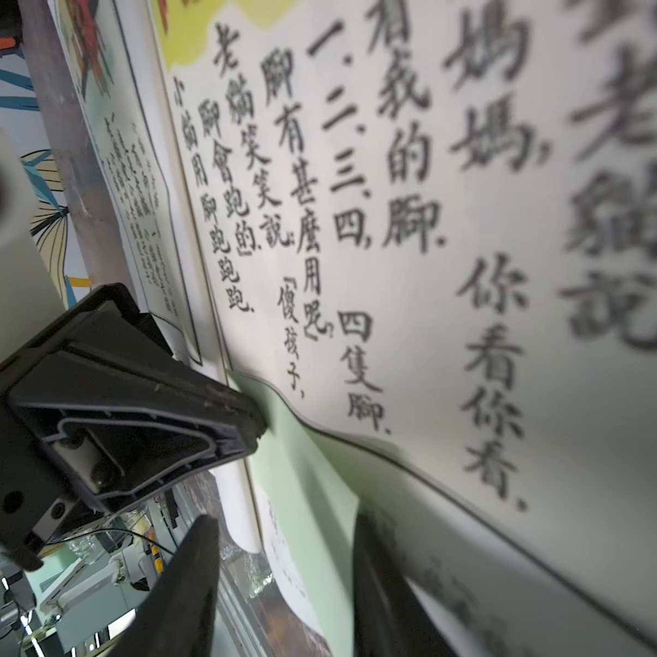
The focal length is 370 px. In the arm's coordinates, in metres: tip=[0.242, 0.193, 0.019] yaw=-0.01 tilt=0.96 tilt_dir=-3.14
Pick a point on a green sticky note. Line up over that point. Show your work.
Green sticky note: at (291, 454)
Spot straight below the gripper: (323, 504)
Gap right in the image ≈ -0.015 m
Gap up in the image ≈ 0.006 m
Image right, in the arm's axes = (cos(yaw), sin(yaw)) = (cos(-0.01), sin(-0.01)) = (1.000, -0.010)
Image up, in the arm's axes = (-sin(yaw), cos(yaw)) = (0.010, 1.000)
Move = gap right * image right + gap up * image up = -0.015 * (1.000, -0.010) + 0.006 * (0.010, 1.000) = (-0.015, 0.006) m
Goal = tip + move = (0.242, 0.193) + (-0.015, 0.006) = (0.227, 0.199) m
Distance to move = sqrt((-0.015)^2 + 0.006^2) = 0.016 m
Lined up already (within 0.02 m)? 0.016 < 0.02, so yes
